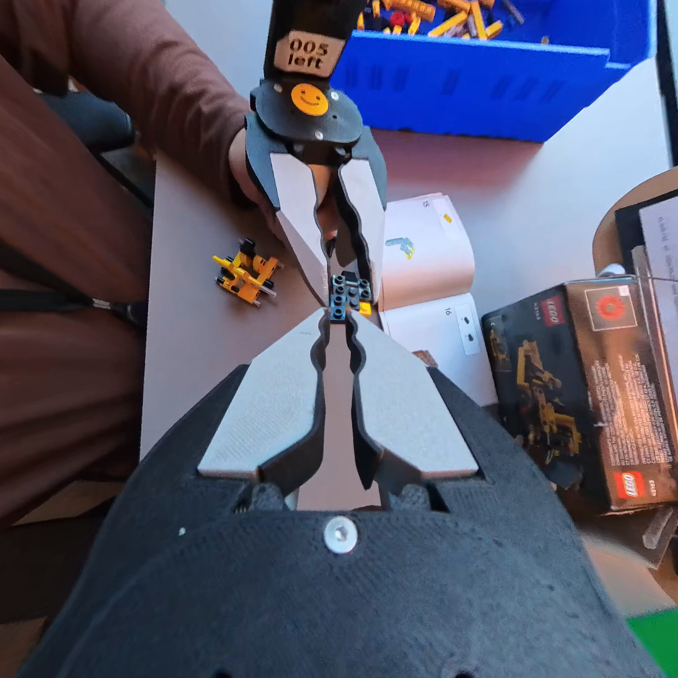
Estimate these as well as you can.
Let me know the depth of the point at (249, 305). Give it in meters.
Roughly 0.305 meters.

How far is the point at (19, 215) from me, looking through this camera in meters?
About 0.207 meters.

Can you tell if the point at (353, 242) is closer to the camera than the point at (155, 265)? Answer yes or no.
yes

nearer the camera? the point at (580, 58) or the point at (339, 198)
The point at (339, 198).

Determine whether the point at (337, 194) is positioned at a distance of less than 0.091 meters from the camera. Answer yes or no.
no

If you stretched a string from the point at (19, 215) straight to the point at (339, 198), how long would it be in meters?
My estimate is 0.233 meters.

Estimate, in the real 3D scene, the distance from the point at (580, 58) to the point at (249, 305). Give it in meters.
Estimated: 0.353 meters.

